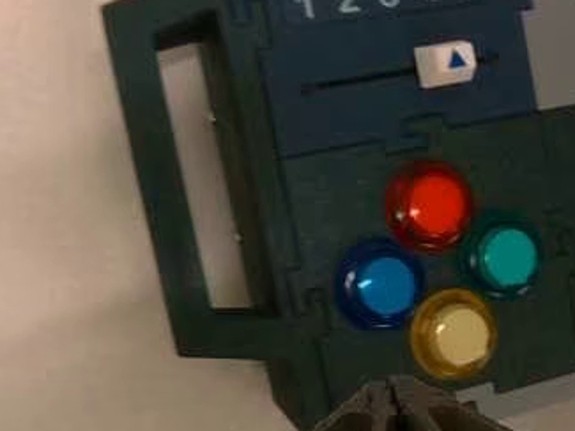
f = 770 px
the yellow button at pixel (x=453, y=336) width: 3 cm
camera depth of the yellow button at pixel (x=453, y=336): 27 cm
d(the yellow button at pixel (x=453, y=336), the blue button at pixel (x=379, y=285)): 3 cm
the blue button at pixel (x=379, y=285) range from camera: 26 cm
